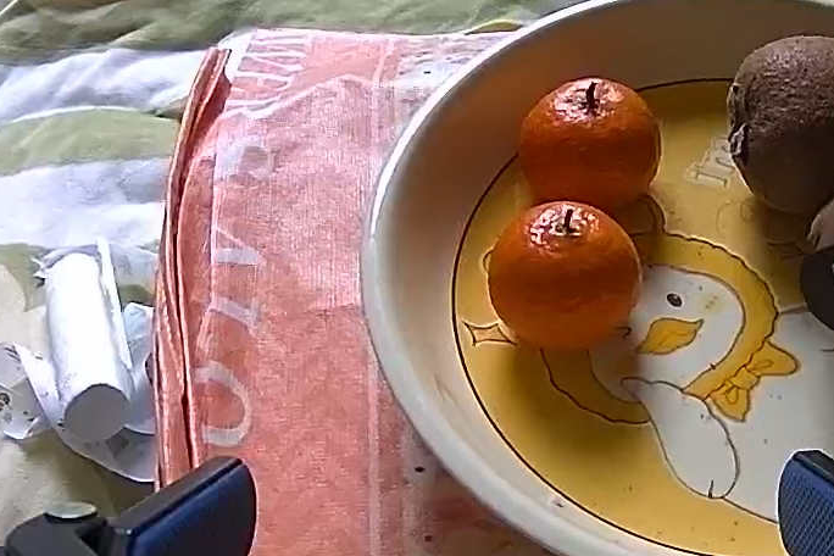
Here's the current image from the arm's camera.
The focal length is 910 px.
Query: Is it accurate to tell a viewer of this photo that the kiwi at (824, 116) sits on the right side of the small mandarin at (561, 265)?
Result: yes
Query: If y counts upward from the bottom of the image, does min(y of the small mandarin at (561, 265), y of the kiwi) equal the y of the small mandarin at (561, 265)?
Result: yes
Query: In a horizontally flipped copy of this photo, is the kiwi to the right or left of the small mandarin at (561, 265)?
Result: left
